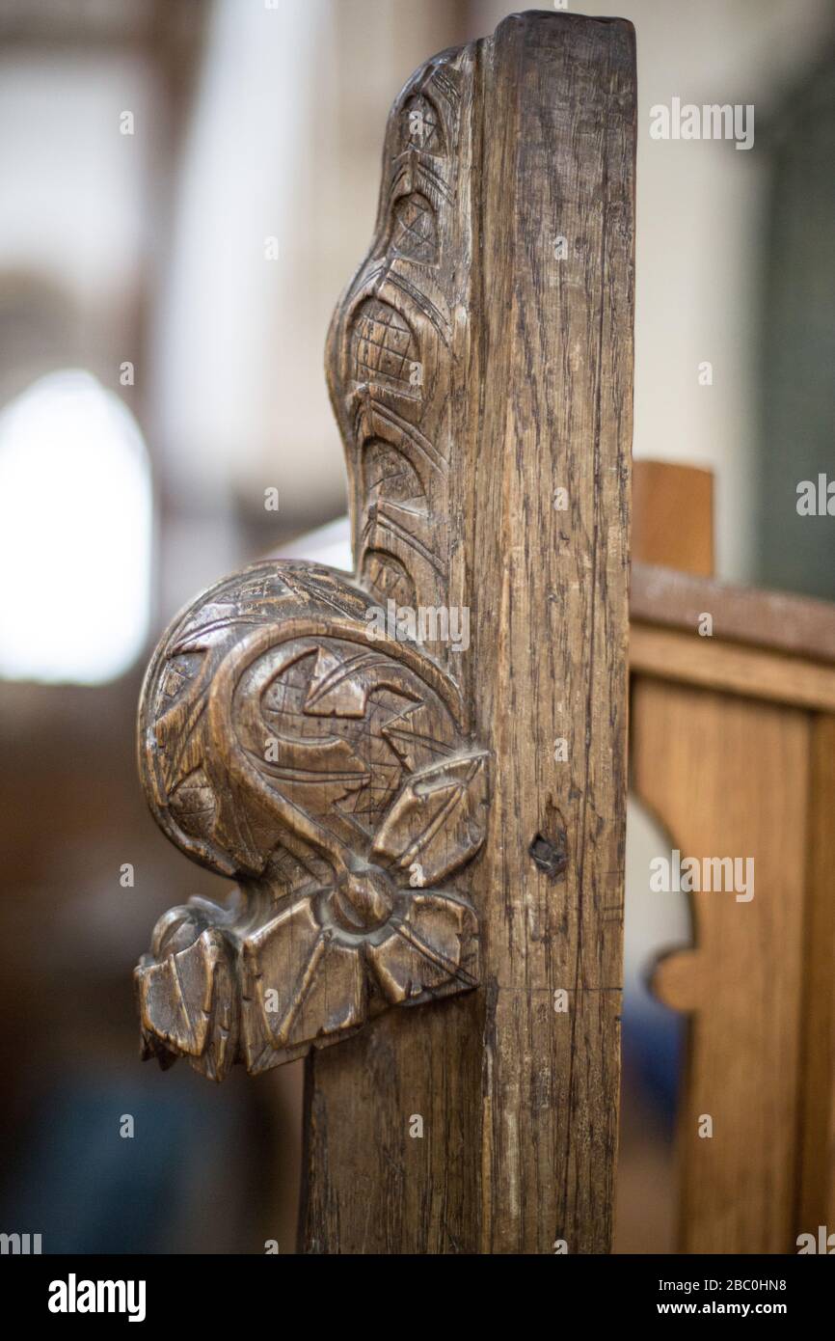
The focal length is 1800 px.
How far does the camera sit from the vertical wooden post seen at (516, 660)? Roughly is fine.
0.69 m.
